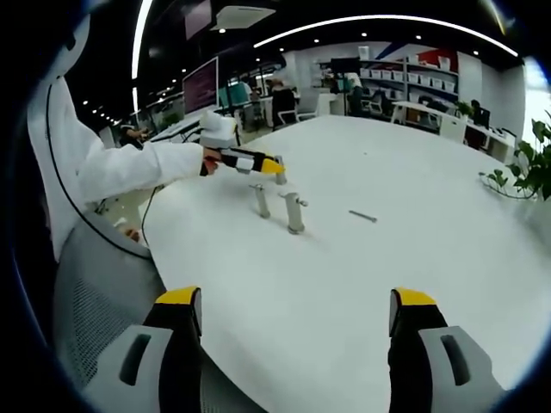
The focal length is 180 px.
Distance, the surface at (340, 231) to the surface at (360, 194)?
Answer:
11.2 cm
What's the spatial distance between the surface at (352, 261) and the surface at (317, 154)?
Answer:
38.5 cm
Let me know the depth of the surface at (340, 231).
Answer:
27.6 cm
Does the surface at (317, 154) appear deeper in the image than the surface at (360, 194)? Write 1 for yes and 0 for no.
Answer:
1
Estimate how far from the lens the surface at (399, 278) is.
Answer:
19.4 cm
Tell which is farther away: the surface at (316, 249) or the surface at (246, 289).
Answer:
the surface at (316, 249)
